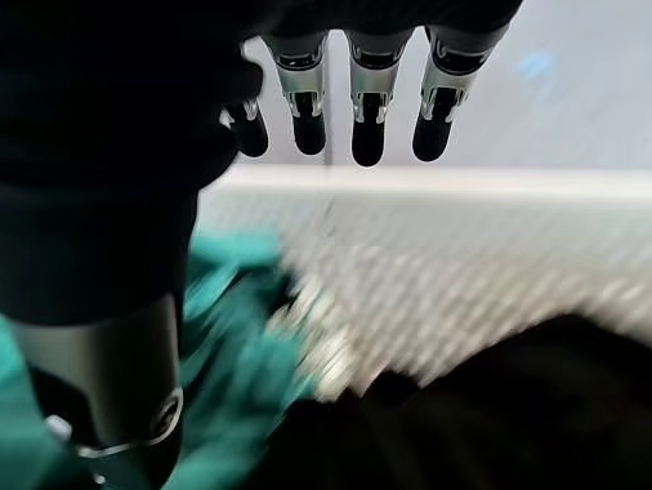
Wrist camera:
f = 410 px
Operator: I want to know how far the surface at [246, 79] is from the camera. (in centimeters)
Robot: Depth: 6.1 centimeters.
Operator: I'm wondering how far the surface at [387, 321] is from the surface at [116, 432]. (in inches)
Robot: About 8.4 inches.
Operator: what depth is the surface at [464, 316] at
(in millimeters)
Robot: Looks like 246 millimeters.
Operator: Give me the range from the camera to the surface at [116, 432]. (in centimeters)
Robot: I'd estimate 6.8 centimeters.
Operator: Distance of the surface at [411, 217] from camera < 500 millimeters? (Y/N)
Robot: Y
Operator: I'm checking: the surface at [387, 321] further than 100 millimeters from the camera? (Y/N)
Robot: Y
